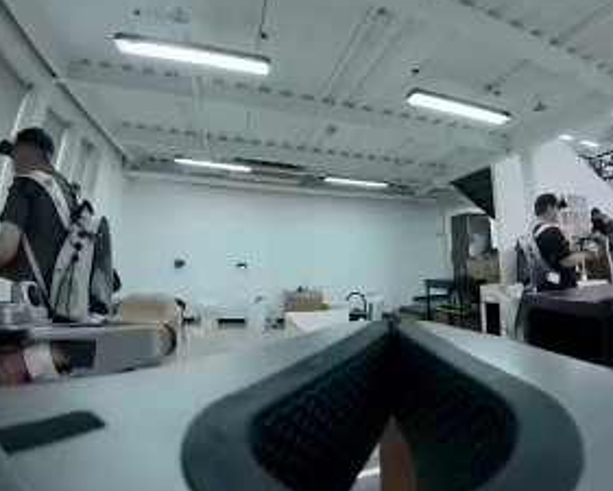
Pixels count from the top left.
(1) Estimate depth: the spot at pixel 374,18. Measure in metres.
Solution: 2.077 m
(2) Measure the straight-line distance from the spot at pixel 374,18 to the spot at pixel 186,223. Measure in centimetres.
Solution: 501.0 cm
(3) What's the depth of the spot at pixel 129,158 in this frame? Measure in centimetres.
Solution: 572.5 cm
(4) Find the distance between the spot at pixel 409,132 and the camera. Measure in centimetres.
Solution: 385.1 cm
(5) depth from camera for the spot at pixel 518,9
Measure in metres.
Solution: 1.659 m
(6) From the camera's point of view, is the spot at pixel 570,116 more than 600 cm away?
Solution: no
